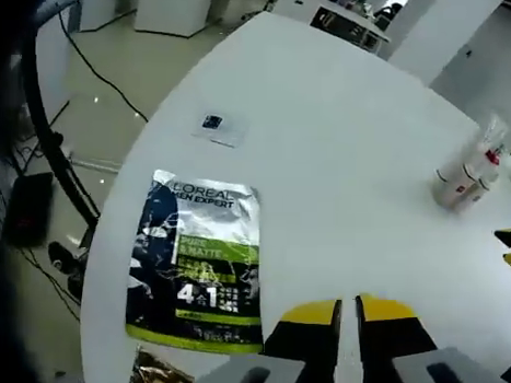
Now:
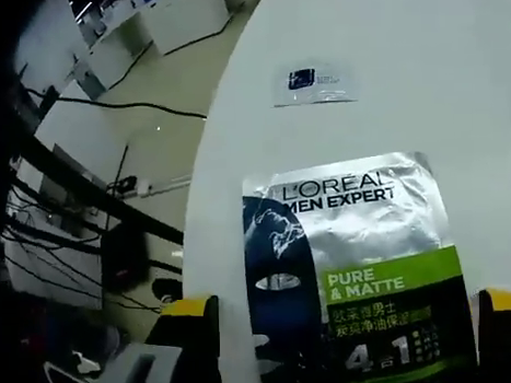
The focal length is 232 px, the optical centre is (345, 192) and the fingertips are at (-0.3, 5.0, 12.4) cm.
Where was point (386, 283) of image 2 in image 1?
[211, 252]
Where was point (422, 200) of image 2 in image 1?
[247, 215]
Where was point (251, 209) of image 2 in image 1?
[154, 188]
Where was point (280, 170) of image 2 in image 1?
[177, 173]
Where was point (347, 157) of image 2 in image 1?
[215, 178]
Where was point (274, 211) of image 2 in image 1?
[165, 193]
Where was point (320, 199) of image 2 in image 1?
[191, 195]
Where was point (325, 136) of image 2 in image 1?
[209, 163]
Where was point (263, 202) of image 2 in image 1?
[161, 186]
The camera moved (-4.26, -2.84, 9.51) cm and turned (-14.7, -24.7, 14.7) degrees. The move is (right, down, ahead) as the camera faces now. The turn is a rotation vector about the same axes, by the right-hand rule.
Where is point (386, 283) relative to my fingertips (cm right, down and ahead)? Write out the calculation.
Match in image 1: (211, 252)
Lens distortion: too large to triangulate
Depth by eye ≈ 11.3 cm
Right of the camera ≈ 2.2 cm
Down from the camera ≈ 4.7 cm
From the fingertips = (right, down, depth) - fingertips = (2.2, 4.7, 11.3) - (-0.3, 5.0, 12.4) = (2.5, -0.3, -1.1) cm
Between the fingers? maybe
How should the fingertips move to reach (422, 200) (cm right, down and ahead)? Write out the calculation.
Match in image 1: (247, 215)
Lens distortion: too large to triangulate
Depth by eye ≈ 13.3 cm
Right of the camera ≈ 4.6 cm
Down from the camera ≈ 0.5 cm
From the fingertips = (right, down, depth) - fingertips = (4.6, 0.5, 13.3) - (-0.3, 5.0, 12.4) = (4.9, -4.5, 0.9) cm
Between the fingers? no
